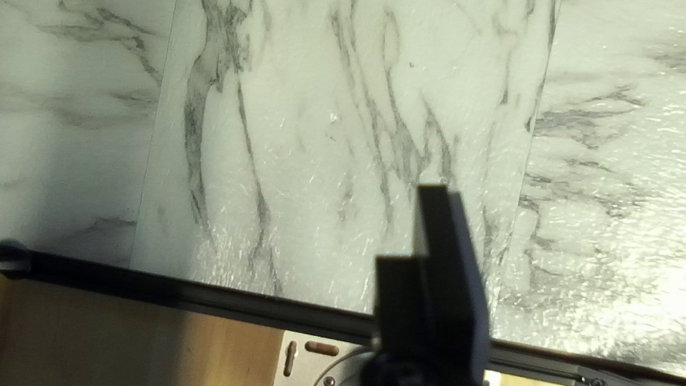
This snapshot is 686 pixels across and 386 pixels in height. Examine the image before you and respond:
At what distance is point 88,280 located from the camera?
669mm

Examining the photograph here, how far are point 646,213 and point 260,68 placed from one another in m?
0.340

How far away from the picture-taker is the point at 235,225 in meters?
0.678

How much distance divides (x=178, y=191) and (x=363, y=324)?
0.620 ft

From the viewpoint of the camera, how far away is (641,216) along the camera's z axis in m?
0.683

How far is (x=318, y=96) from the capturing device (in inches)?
26.59

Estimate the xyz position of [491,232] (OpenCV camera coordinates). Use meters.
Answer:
(0.124, 0.033, 0.682)

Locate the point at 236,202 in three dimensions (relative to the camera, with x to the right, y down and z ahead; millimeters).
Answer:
(-88, 8, 678)

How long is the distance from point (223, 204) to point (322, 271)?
9.9cm

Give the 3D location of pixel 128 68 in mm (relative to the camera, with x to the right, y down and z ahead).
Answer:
(-173, -101, 671)

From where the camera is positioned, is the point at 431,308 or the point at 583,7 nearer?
the point at 431,308

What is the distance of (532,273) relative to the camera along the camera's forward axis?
26.94 inches

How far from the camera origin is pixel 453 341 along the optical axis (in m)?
0.106

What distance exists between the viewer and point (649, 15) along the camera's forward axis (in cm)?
67.6

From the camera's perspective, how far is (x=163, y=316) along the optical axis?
686 mm

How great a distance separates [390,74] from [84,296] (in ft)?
1.031

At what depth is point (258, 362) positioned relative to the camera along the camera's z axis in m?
0.690

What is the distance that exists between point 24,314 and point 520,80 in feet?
1.492

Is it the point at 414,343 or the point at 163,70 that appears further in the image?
the point at 163,70

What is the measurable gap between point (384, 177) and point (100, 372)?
290mm
